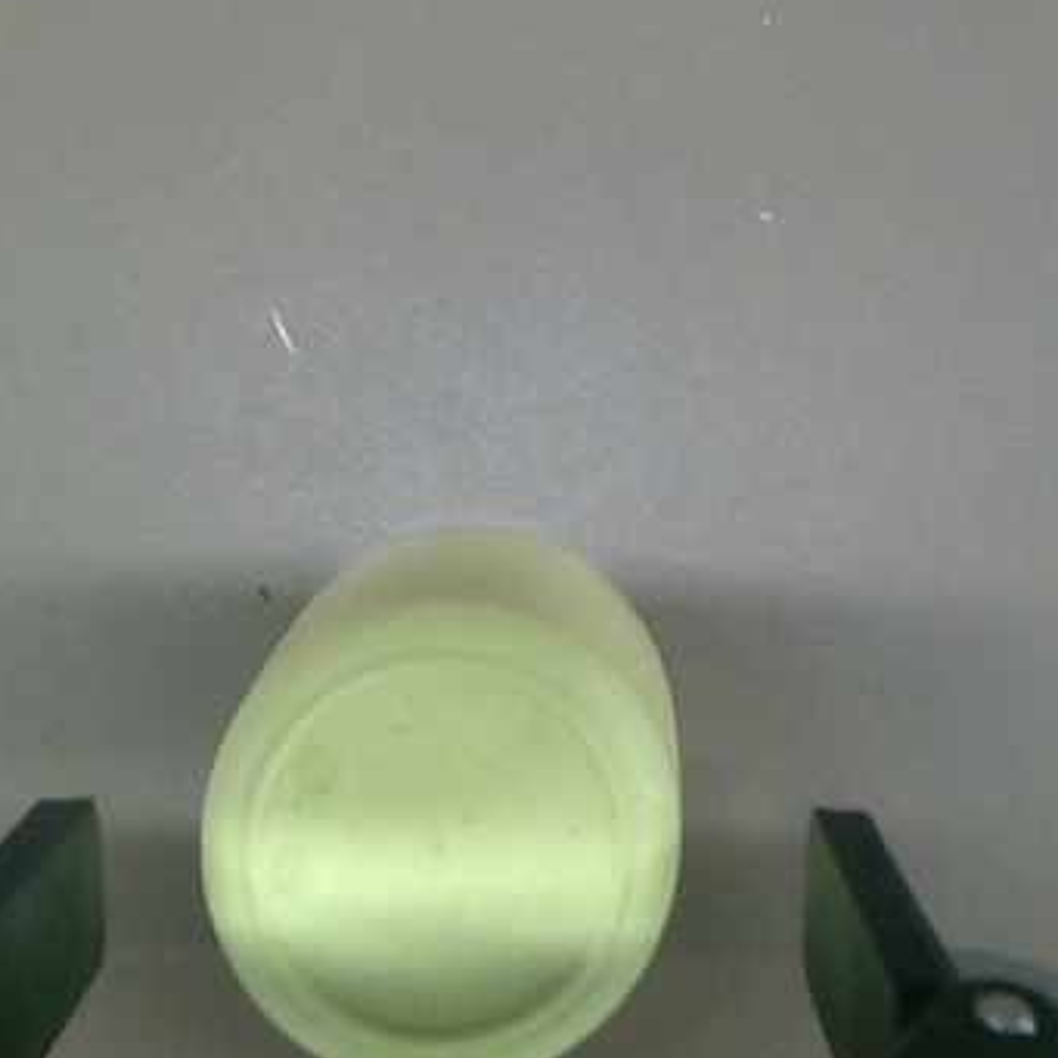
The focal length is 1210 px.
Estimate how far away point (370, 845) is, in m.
0.132
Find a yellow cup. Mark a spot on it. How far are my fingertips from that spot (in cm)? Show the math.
Where the fingertips would meet: pixel (465, 839), depth: about 16.4 cm
Yellow cup: pixel (445, 817), depth: about 13.2 cm
Ahead = object depth - fingertip depth = 13.2 - 16.4 = -3.2 cm
Right of the fingertips: about 0.0 cm
Down from the fingertips: about -1.4 cm
Distance = sqrt(ahead^2 + right^2 + down^2) = sqrt((-3.2)^2 + 0.0^2 + (-1.4)^2) = 3.5 cm
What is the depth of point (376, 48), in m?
0.234
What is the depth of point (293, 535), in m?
0.222
